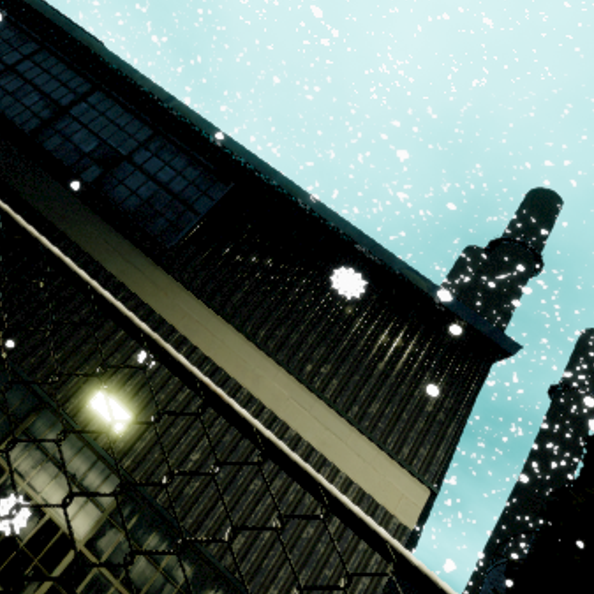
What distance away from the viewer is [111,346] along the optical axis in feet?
20.7

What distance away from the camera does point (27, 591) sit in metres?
5.33

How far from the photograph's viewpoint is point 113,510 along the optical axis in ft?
19.1

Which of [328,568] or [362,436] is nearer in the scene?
[328,568]

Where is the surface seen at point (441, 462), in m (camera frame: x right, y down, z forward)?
(1.50, 1.76, 7.04)

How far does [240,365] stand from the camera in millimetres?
6722

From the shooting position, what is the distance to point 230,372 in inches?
262

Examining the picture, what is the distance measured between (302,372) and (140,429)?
1.98m

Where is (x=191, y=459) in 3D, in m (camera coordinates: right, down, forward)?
(-1.15, 1.66, 6.14)

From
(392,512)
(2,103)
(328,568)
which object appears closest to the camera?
(328,568)

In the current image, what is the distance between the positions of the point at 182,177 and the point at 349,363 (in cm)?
333

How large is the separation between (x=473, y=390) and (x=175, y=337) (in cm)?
364

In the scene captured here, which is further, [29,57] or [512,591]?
[512,591]

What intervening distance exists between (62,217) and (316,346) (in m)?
3.54

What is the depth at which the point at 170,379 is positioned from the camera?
6385 millimetres

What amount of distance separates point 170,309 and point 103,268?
97cm

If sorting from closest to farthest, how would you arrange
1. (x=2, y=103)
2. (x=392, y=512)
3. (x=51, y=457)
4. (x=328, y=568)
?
1. (x=51, y=457)
2. (x=328, y=568)
3. (x=392, y=512)
4. (x=2, y=103)

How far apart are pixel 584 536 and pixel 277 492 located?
1325cm

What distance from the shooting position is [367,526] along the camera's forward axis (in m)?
1.17

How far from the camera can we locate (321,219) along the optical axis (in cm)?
788

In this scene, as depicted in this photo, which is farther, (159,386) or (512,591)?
(512,591)

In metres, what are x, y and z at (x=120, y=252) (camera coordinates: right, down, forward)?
(-2.22, -0.54, 6.80)

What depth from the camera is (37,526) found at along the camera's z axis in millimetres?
5543
